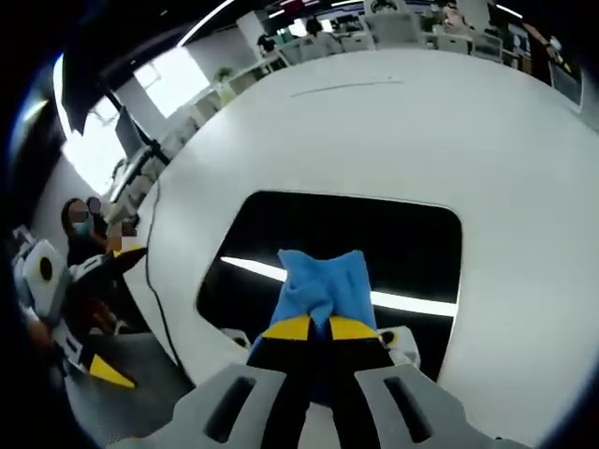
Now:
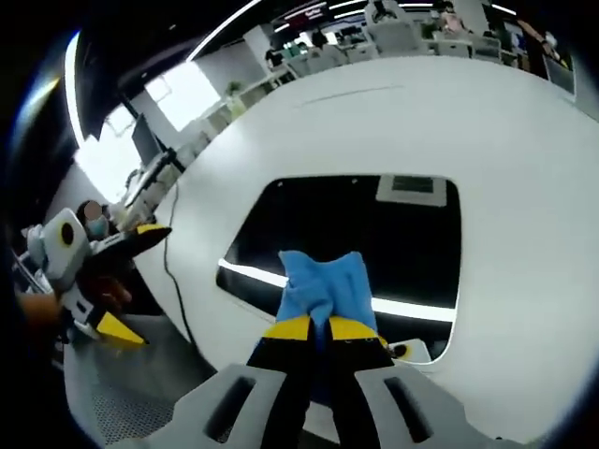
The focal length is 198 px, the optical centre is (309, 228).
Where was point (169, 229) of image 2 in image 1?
[146, 249]
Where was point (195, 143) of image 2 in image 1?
[182, 129]
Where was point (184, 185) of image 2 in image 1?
[168, 181]
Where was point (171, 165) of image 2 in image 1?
[155, 158]
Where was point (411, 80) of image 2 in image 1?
[410, 76]
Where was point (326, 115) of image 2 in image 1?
[315, 112]
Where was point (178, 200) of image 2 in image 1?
[160, 200]
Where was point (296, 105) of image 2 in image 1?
[283, 97]
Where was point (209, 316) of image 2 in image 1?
[193, 342]
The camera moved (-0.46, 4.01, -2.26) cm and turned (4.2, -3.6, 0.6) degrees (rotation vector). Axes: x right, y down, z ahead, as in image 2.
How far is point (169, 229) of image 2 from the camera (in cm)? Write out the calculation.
In image 1: (146, 249)
Lens distortion: too large to triangulate
Depth by eye: about 21.4 cm
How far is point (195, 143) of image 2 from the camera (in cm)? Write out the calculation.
In image 1: (182, 129)
Lens distortion: too large to triangulate
Depth by eye: about 386.3 cm
